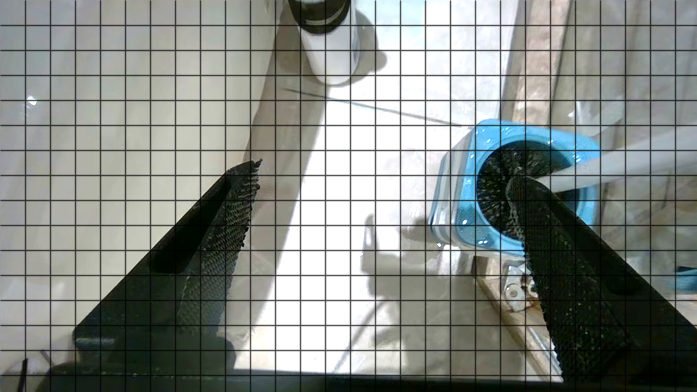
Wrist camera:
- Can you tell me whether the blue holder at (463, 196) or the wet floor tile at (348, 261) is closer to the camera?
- the blue holder
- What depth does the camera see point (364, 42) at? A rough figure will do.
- approx. 478 millimeters
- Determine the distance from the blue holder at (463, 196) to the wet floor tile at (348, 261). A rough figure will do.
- approx. 215 millimeters
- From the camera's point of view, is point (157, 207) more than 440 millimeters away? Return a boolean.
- false
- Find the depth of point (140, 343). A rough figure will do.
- approx. 61 millimeters
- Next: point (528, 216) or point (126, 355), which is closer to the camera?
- point (126, 355)
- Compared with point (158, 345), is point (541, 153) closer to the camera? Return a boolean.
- false
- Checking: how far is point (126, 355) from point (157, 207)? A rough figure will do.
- approx. 297 millimeters
